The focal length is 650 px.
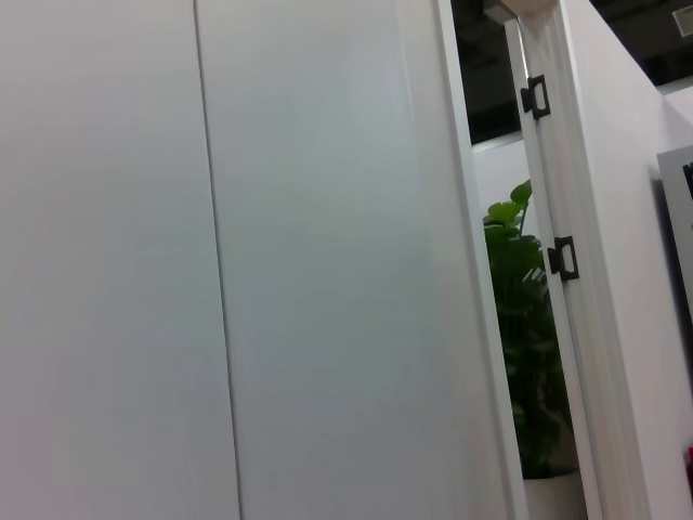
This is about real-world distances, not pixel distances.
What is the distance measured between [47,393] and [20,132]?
17.0 cm

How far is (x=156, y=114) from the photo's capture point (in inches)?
21.13

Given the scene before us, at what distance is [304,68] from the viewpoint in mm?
732

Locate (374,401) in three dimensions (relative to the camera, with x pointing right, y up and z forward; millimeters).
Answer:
(23, -163, 764)

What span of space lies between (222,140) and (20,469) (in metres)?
0.322

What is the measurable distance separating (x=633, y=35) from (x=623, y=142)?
3.511 metres

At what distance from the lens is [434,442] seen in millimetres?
881

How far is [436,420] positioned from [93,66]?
62.3 centimetres

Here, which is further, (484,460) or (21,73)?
(484,460)

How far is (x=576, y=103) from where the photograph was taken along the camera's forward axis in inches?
70.90

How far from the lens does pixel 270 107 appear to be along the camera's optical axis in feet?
2.198

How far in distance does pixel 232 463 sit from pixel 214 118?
0.304 meters

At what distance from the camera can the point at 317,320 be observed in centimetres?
68.8

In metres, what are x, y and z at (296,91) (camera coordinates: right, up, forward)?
(-0.063, 0.184, 0.712)

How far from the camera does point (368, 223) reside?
2.645ft

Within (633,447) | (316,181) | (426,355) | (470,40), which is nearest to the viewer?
(316,181)

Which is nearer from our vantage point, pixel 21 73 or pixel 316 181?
pixel 21 73

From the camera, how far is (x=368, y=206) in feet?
2.663

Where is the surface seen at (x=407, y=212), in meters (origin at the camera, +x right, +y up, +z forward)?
(0.074, 0.067, 0.904)

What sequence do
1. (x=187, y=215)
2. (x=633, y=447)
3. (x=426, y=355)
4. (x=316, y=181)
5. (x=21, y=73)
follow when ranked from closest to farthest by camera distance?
1. (x=21, y=73)
2. (x=187, y=215)
3. (x=316, y=181)
4. (x=426, y=355)
5. (x=633, y=447)

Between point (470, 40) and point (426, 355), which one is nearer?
point (426, 355)

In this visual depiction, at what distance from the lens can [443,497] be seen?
88.1 centimetres

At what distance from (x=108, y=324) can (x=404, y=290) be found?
462 millimetres
